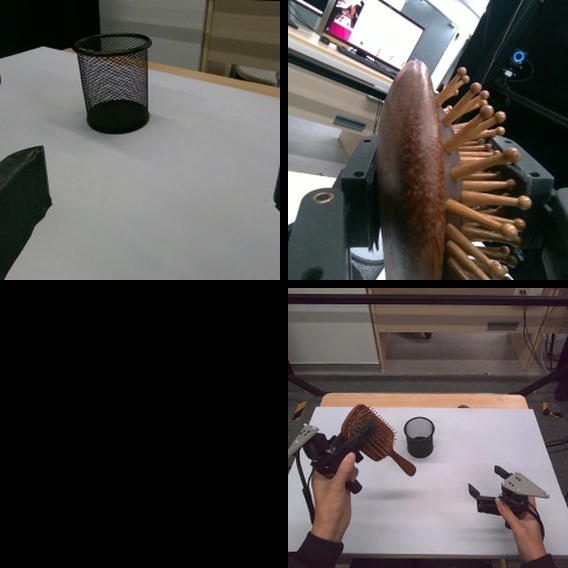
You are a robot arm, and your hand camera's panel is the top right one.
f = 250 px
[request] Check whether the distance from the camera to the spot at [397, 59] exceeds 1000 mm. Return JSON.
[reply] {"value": true}
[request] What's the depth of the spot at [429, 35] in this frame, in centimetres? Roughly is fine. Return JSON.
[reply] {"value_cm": 503}
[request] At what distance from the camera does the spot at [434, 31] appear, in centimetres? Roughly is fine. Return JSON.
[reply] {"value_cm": 504}
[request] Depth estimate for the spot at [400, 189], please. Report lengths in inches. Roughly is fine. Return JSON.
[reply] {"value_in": 3}
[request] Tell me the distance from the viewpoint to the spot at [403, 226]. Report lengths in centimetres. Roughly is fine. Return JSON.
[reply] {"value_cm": 7}
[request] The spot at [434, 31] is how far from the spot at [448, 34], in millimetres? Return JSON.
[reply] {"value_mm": 312}
